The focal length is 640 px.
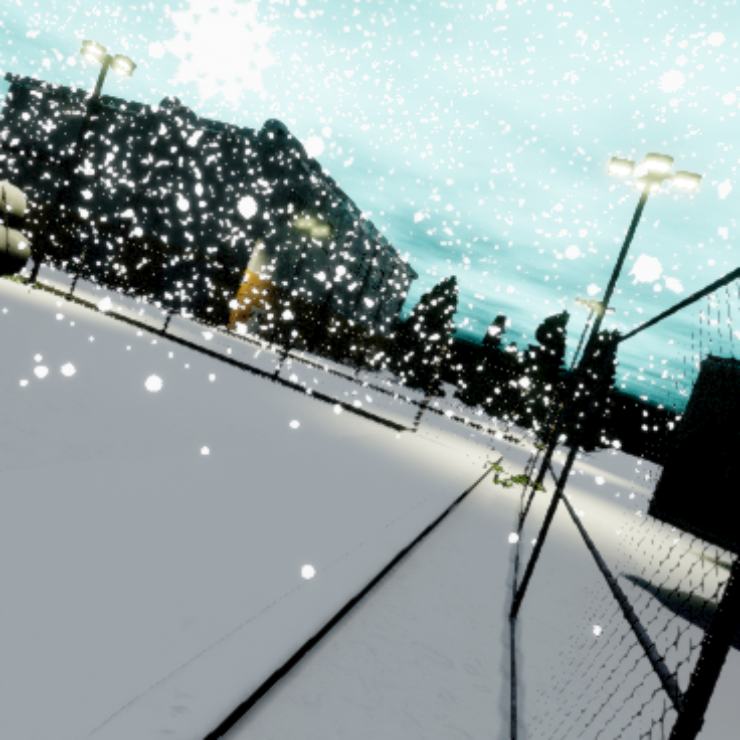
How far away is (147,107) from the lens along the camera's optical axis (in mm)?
52603

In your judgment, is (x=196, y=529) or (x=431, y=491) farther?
(x=431, y=491)

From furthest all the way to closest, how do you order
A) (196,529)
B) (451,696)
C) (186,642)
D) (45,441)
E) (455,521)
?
(455,521), (45,441), (196,529), (451,696), (186,642)

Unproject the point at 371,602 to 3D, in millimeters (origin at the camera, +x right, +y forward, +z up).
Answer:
(-32, 5860, -2061)

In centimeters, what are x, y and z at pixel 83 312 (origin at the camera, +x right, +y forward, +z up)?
(-1052, 2231, 209)

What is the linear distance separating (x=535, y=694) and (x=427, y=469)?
29.4ft

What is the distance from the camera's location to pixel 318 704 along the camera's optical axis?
392cm

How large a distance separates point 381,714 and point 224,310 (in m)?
47.8

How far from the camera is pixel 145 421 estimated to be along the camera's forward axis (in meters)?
9.40

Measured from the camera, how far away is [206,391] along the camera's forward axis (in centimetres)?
1465

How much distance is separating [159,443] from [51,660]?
5.59m

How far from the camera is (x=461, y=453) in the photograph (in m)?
20.5

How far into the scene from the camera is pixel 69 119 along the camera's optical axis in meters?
55.7

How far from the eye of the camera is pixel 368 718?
13.1ft

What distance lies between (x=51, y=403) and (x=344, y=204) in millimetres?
57045

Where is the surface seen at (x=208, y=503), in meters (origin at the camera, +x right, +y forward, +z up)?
(-1.63, 6.26, -1.32)

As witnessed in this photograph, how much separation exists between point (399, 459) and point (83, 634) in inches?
437

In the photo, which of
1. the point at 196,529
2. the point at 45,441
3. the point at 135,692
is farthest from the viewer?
the point at 45,441

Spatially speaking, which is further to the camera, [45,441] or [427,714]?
[45,441]

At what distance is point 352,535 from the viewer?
23.4 ft

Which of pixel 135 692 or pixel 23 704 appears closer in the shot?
pixel 23 704

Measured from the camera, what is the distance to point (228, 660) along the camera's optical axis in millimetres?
3623

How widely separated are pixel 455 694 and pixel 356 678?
82cm
